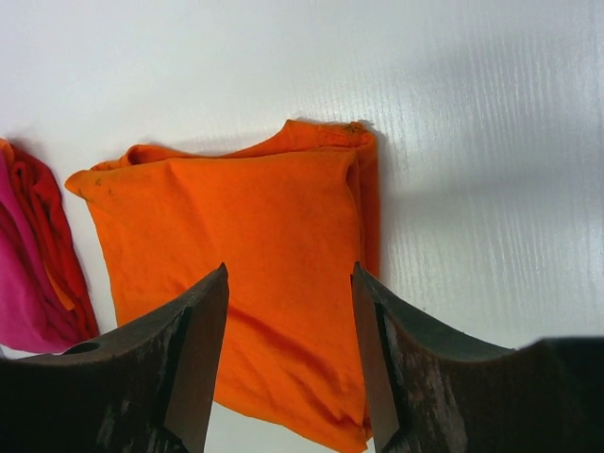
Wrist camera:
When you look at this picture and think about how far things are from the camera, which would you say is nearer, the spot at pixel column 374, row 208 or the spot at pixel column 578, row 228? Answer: The spot at pixel column 578, row 228 is in front.
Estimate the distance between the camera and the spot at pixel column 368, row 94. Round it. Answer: The depth is 19 centimeters.
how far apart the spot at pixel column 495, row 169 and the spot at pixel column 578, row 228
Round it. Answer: Best guess: 4 centimeters.
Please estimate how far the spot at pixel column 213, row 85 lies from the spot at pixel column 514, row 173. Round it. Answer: I'd say 18 centimeters.
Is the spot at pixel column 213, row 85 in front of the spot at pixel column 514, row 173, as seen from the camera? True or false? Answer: false
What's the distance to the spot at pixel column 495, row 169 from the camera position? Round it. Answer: Somewhere near 17 centimeters.
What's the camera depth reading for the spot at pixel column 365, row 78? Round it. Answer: 19 centimeters.
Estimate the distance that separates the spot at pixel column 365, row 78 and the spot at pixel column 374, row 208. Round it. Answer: It comes to 7 centimeters.
